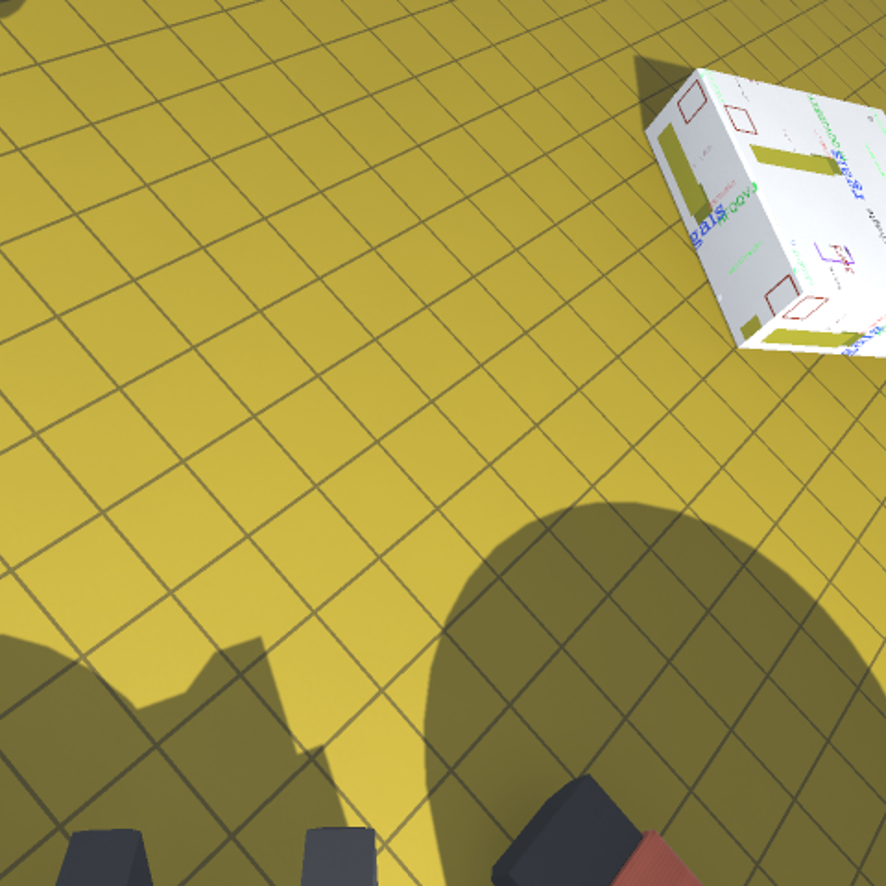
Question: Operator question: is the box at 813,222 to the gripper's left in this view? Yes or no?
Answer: No.

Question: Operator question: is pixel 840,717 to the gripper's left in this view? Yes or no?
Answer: No.

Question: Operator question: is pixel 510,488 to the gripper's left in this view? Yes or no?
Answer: No.

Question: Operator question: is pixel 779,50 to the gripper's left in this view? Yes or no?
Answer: No.

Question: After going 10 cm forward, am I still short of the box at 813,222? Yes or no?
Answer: Yes.

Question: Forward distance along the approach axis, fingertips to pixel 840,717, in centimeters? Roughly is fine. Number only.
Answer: 7

